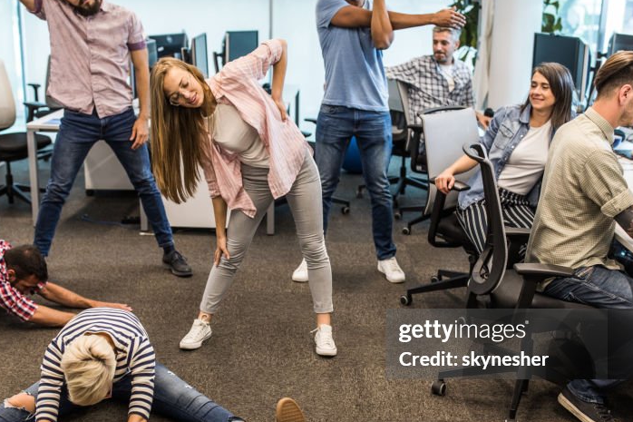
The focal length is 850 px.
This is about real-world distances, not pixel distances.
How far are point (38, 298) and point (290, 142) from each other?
1.53m

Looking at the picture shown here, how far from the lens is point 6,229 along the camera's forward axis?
494 centimetres

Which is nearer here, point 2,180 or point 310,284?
point 310,284

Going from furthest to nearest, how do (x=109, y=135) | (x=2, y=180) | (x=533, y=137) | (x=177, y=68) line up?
(x=2, y=180)
(x=109, y=135)
(x=533, y=137)
(x=177, y=68)

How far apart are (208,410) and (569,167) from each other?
4.59ft

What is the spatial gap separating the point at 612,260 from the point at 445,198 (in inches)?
34.8

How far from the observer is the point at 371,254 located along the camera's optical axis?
460cm

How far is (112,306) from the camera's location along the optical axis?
3.58 meters

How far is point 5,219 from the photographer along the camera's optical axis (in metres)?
5.13

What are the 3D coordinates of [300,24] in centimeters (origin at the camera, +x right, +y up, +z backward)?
(-14, 160, -739)

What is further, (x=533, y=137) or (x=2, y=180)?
(x=2, y=180)

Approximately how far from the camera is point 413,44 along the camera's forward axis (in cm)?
736

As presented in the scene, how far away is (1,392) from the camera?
3008 millimetres

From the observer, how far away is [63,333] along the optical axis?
2.49 m

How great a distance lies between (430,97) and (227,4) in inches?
115

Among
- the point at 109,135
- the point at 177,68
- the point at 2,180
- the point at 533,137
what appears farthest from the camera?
the point at 2,180

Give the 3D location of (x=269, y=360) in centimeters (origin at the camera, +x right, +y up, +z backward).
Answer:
(-18, -59, -331)

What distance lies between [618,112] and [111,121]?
2.28 m

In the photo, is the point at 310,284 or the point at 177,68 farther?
the point at 310,284

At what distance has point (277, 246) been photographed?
4711 millimetres

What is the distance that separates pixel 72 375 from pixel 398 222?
10.4 feet

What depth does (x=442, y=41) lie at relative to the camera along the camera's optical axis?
4963 mm

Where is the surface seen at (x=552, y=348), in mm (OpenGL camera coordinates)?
(906, -526, -3272)
